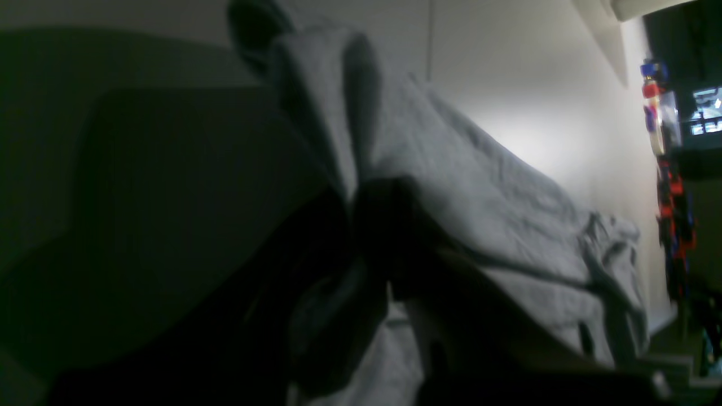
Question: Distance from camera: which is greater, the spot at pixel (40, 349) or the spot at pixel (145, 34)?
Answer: I think the spot at pixel (145, 34).

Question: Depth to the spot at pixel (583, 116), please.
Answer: 18.6 inches, roughly.

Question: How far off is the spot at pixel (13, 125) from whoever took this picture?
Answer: It's roughly 3.8 inches from the lens.

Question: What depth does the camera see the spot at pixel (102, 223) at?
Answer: It's about 4.3 inches away.

